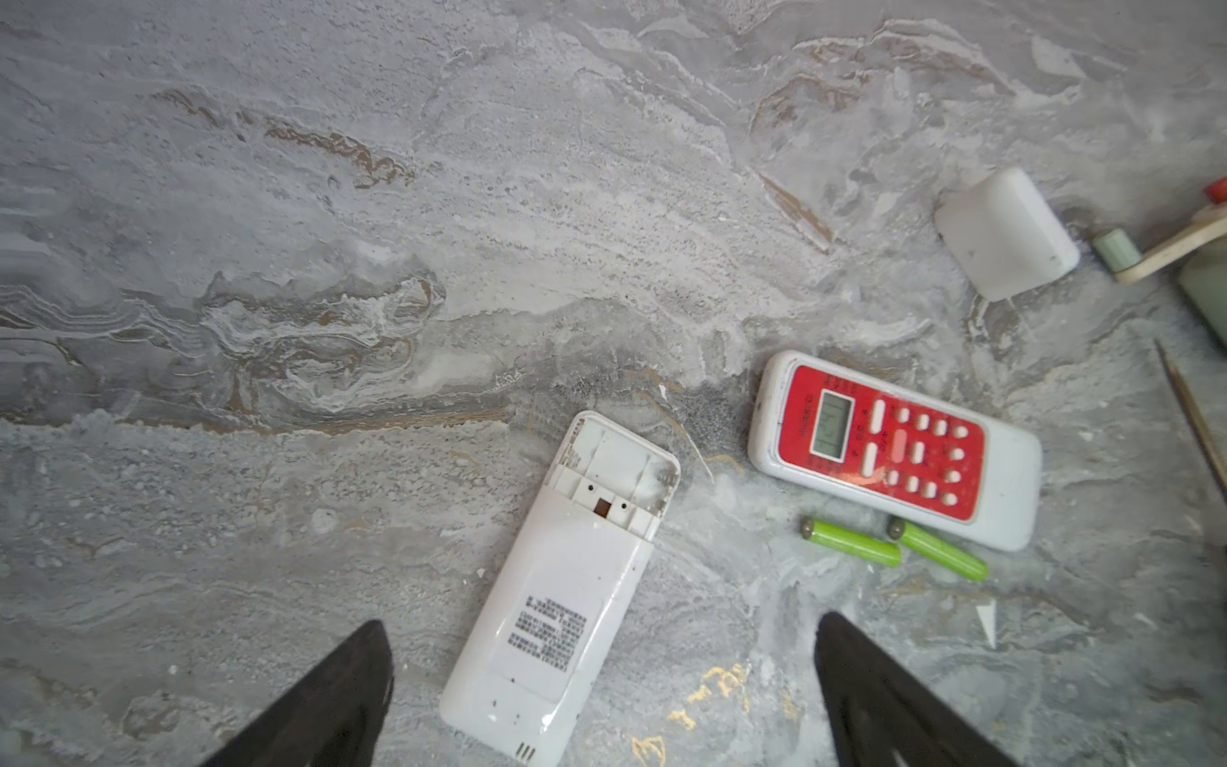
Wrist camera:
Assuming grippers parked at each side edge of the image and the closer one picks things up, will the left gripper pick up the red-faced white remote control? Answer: no
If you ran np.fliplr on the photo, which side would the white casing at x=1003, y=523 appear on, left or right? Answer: left
